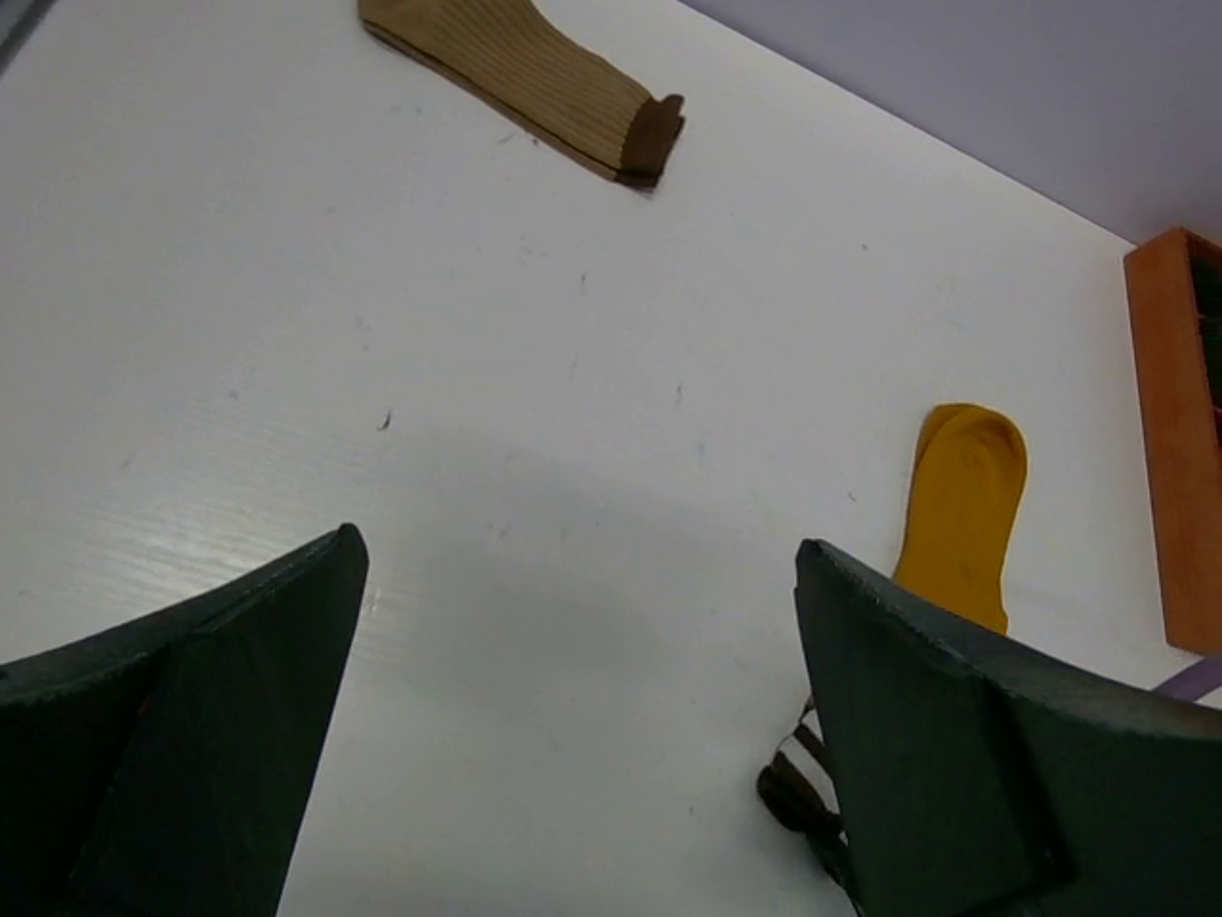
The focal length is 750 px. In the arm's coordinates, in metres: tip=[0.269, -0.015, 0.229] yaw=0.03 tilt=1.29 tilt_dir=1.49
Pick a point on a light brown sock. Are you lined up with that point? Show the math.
Light brown sock: at (499, 48)
Where the gripper would land if lowered straight down: (419, 668)
Error right in the image ~ 0.005 m
Error up in the image ~ 0.362 m
Image right, in the arm's axes = (cos(yaw), sin(yaw)) = (cos(0.03), sin(0.03)) = (1.000, 0.030)
Image up, in the arm's axes = (-sin(yaw), cos(yaw)) = (-0.030, 1.000)
Move = error right * image right + error up * image up = 0.005 * (1.000, 0.030) + 0.362 * (-0.030, 1.000) = (-0.006, 0.362) m
Target = tip + move = (0.269, -0.015) + (-0.006, 0.362) = (0.263, 0.347) m
Length of the move = sqrt((-0.006)**2 + 0.362**2) = 0.362 m
Lined up (within 0.02 m)? 0.362 >= 0.02, so no
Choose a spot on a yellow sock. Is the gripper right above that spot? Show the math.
Yellow sock: at (969, 476)
Where the gripper would land if lowered straight down: (419, 668)
Error right in the image ~ 0.339 m
Error up in the image ~ 0.140 m
Image right, in the arm's axes = (cos(yaw), sin(yaw)) = (cos(0.03), sin(0.03)) = (1.000, 0.030)
Image up, in the arm's axes = (-sin(yaw), cos(yaw)) = (-0.030, 1.000)
Move = error right * image right + error up * image up = 0.339 * (1.000, 0.030) + 0.140 * (-0.030, 1.000) = (0.335, 0.150) m
Target = tip + move = (0.269, -0.015) + (0.335, 0.150) = (0.604, 0.135) m
Length of the move = sqrt(0.335**2 + 0.150**2) = 0.367 m
Lined up (within 0.02 m)? 0.367 >= 0.02, so no
